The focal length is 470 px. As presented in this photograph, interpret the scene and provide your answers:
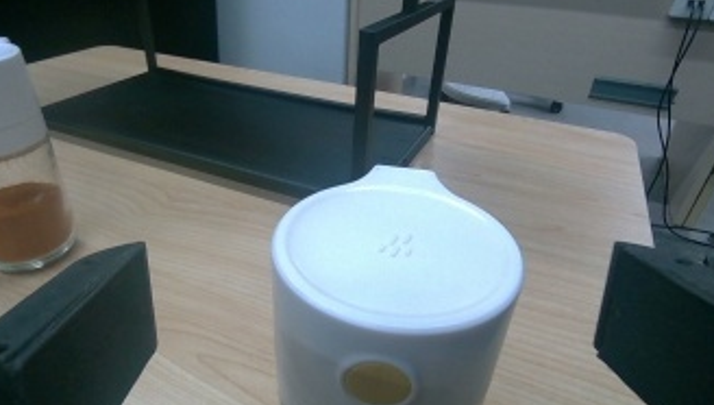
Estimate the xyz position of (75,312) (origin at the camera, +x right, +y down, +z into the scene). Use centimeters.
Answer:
(-4.0, 1.6, 6.4)

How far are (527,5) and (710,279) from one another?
163.2 cm

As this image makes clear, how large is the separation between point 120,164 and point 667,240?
5.287 feet

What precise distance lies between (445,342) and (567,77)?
1.65 metres

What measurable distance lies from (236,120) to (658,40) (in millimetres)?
1377

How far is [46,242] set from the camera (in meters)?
0.31

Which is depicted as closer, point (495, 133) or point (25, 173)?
point (25, 173)

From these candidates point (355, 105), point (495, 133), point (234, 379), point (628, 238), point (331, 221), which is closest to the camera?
point (331, 221)

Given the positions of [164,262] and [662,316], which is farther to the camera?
[164,262]

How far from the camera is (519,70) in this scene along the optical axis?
161.2 centimetres

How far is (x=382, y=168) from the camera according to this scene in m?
0.16

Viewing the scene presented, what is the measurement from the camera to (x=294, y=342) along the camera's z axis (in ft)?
0.38

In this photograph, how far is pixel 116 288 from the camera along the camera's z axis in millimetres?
75

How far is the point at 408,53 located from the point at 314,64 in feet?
1.27

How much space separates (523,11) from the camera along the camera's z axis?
152.6cm

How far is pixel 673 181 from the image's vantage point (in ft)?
5.36

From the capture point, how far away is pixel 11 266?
307mm

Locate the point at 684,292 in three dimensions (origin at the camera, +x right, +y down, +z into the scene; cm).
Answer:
(5.0, 1.4, 7.4)

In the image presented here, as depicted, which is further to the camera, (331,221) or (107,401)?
(331,221)

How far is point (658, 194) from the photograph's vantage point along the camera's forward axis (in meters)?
1.69

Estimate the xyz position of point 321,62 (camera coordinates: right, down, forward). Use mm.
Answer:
(-148, -566, 1943)

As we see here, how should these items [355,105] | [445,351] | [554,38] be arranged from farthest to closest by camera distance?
[554,38] > [355,105] > [445,351]

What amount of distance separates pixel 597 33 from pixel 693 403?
64.44 inches
